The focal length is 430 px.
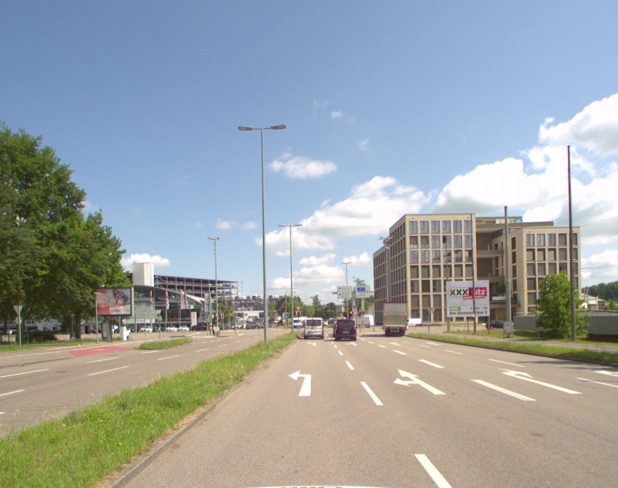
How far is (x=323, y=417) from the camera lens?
22.2 feet

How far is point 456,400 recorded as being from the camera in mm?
7921

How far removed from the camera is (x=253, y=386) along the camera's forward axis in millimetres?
10168

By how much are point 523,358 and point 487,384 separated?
7.67m

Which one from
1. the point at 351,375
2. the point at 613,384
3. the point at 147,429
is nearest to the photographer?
the point at 147,429

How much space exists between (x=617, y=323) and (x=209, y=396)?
3127 centimetres

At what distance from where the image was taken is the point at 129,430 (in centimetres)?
497

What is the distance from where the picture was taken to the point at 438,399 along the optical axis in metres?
8.18

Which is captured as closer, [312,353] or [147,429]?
[147,429]

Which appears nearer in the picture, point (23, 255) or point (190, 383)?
point (190, 383)

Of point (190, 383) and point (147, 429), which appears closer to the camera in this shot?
point (147, 429)

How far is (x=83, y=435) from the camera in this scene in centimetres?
485

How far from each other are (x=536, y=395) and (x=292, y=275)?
40.2 meters

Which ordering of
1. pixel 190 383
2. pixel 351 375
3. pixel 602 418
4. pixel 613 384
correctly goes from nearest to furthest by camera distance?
pixel 602 418 → pixel 190 383 → pixel 613 384 → pixel 351 375

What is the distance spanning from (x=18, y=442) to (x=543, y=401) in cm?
832

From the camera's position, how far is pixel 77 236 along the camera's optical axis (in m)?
41.0

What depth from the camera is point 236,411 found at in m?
7.24

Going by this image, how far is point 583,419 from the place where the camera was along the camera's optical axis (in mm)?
6330

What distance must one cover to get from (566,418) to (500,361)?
9.69 metres

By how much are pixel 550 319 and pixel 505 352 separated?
10.3m

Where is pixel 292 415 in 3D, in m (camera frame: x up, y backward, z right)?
(-2.80, -6.85, -0.29)

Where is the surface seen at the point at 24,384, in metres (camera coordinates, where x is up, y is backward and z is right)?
(-3.87, -11.53, -7.97)

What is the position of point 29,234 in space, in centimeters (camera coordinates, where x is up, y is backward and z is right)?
(66, -3706, -2368)
